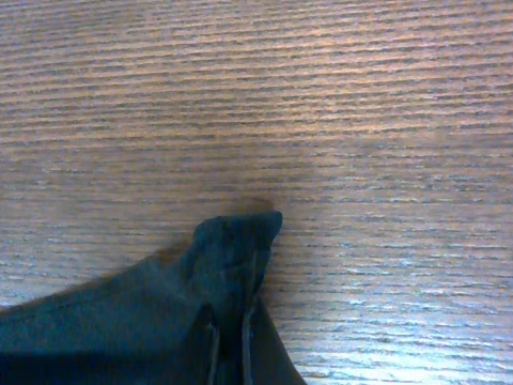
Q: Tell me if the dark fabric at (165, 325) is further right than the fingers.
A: No.
